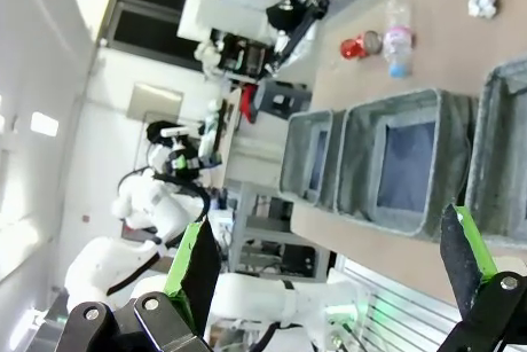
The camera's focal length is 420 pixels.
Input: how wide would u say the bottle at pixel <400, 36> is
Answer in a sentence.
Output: The real width of the bottle at pixel <400, 36> is roughly 5.7 cm.
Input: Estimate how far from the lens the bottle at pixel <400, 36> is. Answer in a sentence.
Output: From the viewpoint of this photo, the bottle at pixel <400, 36> is 80.2 cm away.
